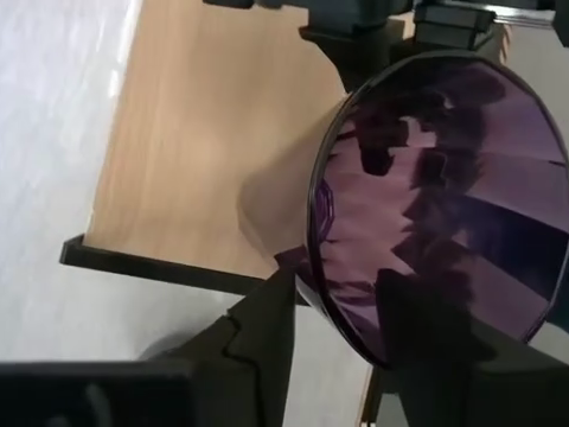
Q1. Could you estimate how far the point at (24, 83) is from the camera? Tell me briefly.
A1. The point at (24, 83) lies at roughly 34.2 cm from the camera.

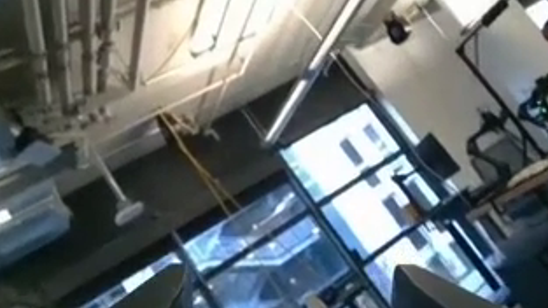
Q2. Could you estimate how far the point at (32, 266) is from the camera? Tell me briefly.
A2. The point at (32, 266) lies at roughly 463.9 cm from the camera.

